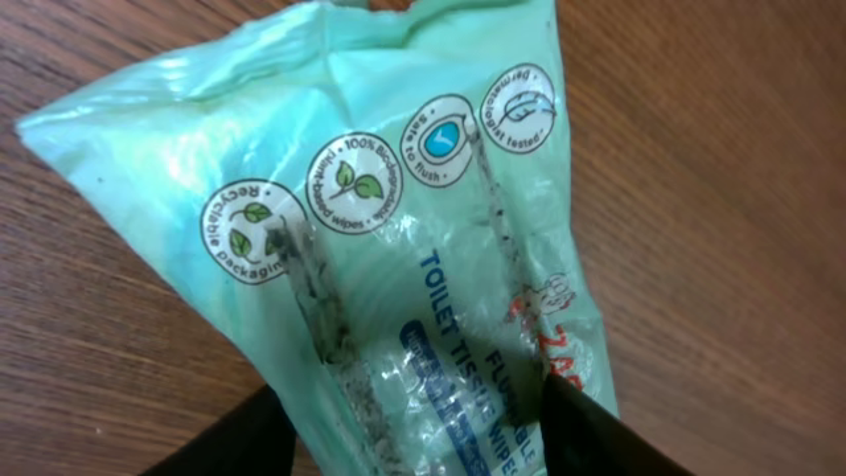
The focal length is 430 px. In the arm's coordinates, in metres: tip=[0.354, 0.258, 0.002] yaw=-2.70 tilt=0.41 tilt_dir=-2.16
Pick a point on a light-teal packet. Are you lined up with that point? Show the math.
Light-teal packet: at (319, 159)
Going straight down, the gripper lands at: (418, 394)
Gap right in the picture ≈ -0.020 m
Gap up in the picture ≈ 0.051 m
Picture right, in the arm's axes = (cos(yaw), sin(yaw)) = (cos(-2.70), sin(-2.70)) = (-0.904, -0.427)
Picture up, in the arm's axes = (-sin(yaw), cos(yaw)) = (0.427, -0.904)
Move = gap right * picture right + gap up * picture up = -0.020 * (-0.904, -0.427) + 0.051 * (0.427, -0.904) = (0.040, -0.038) m
Target = tip + move = (0.354, 0.258) + (0.040, -0.038) = (0.394, 0.220) m
Distance to move = sqrt(0.040^2 + (-0.038)^2) = 0.055 m
Lined up (within 0.02 m)? 0.055 >= 0.02, so no
